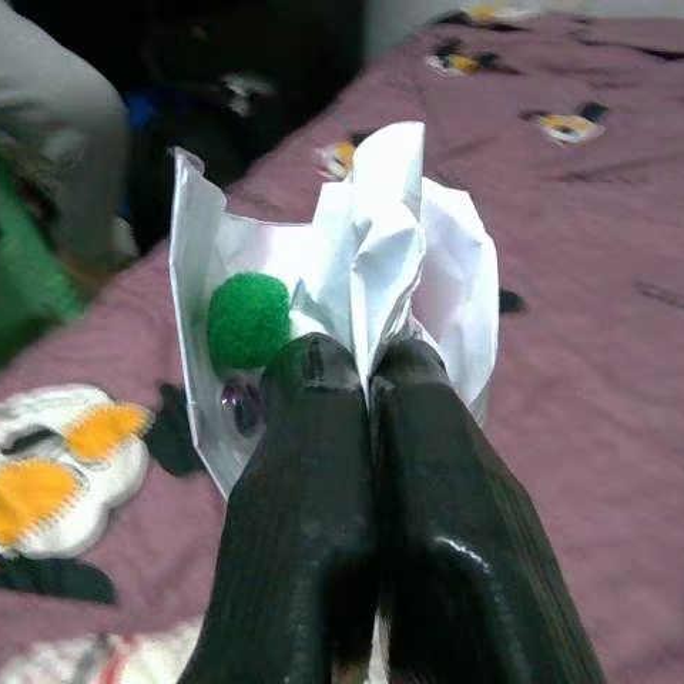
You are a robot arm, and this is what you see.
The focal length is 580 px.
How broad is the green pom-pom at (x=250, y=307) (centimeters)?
1.5

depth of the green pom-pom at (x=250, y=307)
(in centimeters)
10.6

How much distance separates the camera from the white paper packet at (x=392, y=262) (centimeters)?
8.7

